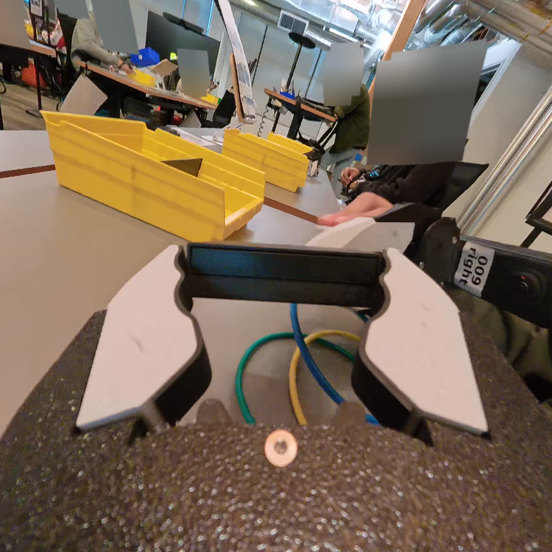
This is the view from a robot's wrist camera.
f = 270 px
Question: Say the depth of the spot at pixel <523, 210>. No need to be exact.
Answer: 113 inches

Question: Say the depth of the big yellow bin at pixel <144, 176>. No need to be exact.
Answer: 15 inches

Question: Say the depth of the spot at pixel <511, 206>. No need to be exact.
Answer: 120 inches

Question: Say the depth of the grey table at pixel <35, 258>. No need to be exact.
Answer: 11 inches

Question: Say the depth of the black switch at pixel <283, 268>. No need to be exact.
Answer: 4 inches

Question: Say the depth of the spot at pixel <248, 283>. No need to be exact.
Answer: 4 inches

